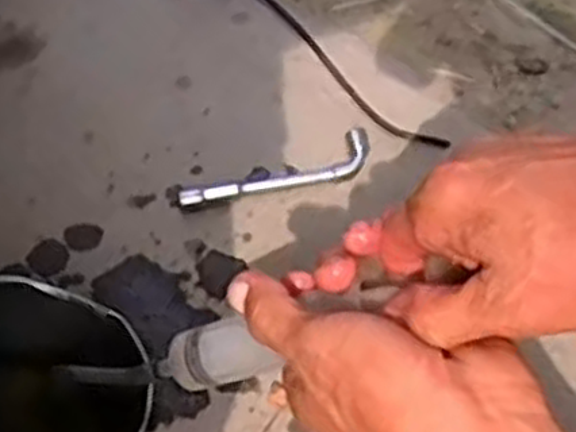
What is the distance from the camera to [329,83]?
68.7 centimetres

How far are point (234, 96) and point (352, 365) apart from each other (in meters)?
0.361

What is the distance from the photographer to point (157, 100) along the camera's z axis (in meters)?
0.682

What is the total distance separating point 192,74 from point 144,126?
0.055 metres

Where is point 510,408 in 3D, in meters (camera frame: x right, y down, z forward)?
(0.081, 0.070, 0.349)

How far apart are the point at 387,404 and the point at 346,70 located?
1.247 ft

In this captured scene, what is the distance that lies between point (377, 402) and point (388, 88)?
1.227 ft

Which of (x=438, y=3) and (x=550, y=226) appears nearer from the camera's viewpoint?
(x=550, y=226)

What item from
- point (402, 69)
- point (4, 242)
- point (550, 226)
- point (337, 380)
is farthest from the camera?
point (402, 69)

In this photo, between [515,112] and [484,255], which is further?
[515,112]

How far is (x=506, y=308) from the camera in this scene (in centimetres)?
34.1

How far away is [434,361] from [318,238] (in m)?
0.284

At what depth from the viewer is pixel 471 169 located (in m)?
0.355

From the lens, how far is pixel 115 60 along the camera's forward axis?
0.696 metres

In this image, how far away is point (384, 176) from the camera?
64.7cm

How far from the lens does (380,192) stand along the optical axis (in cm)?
64.5

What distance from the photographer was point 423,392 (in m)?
0.347

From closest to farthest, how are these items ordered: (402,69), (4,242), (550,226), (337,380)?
(550,226) < (337,380) < (4,242) < (402,69)

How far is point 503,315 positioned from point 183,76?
406mm

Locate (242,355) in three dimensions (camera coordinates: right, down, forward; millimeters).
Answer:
(-21, 65, 443)

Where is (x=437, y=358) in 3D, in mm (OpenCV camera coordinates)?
(56, 54, 359)

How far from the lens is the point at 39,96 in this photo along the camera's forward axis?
2.222 feet
